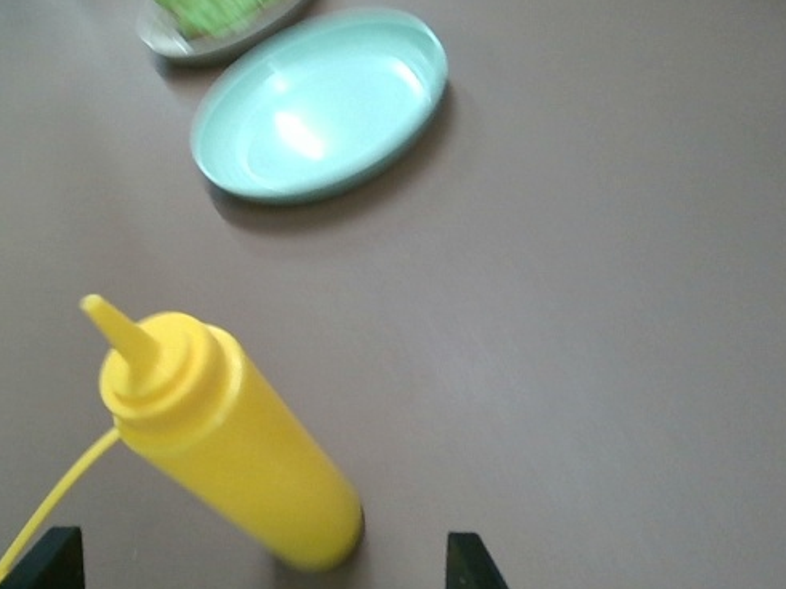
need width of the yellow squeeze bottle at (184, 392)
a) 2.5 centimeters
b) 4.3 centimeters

b)

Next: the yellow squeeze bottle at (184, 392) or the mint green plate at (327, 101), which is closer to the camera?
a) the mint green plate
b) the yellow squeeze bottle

b)

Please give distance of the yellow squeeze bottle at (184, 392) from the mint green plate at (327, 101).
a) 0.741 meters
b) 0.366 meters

b)

